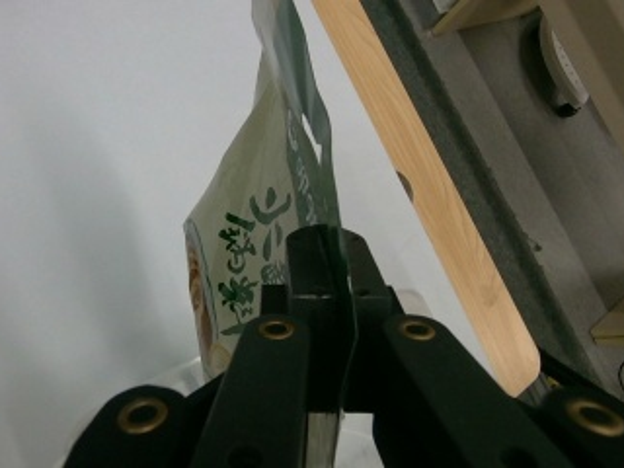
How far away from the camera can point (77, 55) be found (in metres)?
0.32

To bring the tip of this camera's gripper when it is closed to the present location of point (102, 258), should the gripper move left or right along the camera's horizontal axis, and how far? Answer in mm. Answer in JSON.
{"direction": "left", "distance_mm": 150}

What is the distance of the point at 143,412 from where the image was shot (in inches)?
2.20

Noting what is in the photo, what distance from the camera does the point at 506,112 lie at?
5.035 feet

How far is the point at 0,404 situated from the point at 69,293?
0.07 metres

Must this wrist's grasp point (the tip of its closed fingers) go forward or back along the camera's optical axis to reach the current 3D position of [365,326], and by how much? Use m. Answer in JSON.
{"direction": "back", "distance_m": 0.034}

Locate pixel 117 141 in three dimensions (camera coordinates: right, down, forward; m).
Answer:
(-0.149, -0.071, 0.316)

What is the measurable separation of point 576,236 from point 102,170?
1.62m

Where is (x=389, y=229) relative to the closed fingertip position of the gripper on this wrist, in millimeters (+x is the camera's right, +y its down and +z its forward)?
(70, -11, 295)

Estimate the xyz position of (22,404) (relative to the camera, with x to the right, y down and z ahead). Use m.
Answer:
(-0.178, 0.105, 0.248)

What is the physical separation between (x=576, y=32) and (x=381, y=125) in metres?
1.04

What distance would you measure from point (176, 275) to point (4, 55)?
206mm

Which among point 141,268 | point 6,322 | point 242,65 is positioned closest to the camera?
point 6,322

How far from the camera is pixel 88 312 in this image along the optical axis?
27.7 centimetres

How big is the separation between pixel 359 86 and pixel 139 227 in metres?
0.29

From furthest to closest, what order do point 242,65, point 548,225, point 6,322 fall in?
1. point 548,225
2. point 242,65
3. point 6,322

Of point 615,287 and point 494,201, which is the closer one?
point 494,201

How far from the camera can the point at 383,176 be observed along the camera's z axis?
421 mm

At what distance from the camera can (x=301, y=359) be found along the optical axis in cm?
6.3

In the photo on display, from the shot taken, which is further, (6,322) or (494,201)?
(494,201)

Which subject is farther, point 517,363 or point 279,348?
point 517,363

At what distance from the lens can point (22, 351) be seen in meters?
0.26

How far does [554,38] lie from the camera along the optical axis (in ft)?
5.21

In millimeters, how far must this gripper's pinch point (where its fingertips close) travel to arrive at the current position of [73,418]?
238

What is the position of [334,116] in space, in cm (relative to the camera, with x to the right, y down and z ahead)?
(2.1, -11.5, 41.5)

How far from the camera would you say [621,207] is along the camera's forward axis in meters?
1.68

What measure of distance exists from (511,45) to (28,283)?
184.0cm
